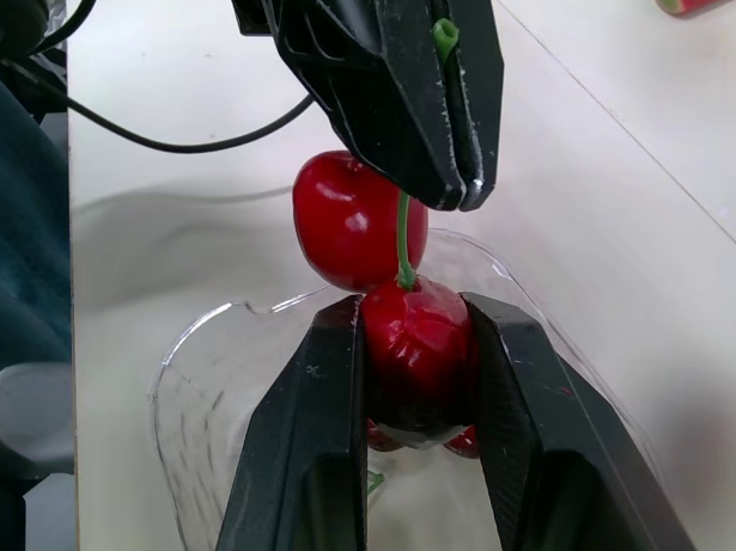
[request] In the actual world, point (44, 16) is how far from the green stem at (401, 236)? Reply in plain English.
[reply] distance from point (44, 16) to the green stem at (401, 236) is roughly 23.0 cm
[request] I want to know how far point (383, 475) is from the camera. Reply in plain English.
[reply] Point (383, 475) appears at a camera distance of 21.5 cm.
[request] What depth would a depth sensor at the camera report for the green stem at (401, 236)? Reply in plain English.
[reply] Relative to the camera, the green stem at (401, 236) sits at a depth of 8.8 cm.
[request] How far away does point (303, 398) sit from the point where this was shot? Reply in plain English.
[reply] The photo places point (303, 398) at a depth of 6.5 cm.
[request] Estimate the distance from the camera to point (397, 297). Reply in plain English.
[reply] The depth of point (397, 297) is 8.3 cm.
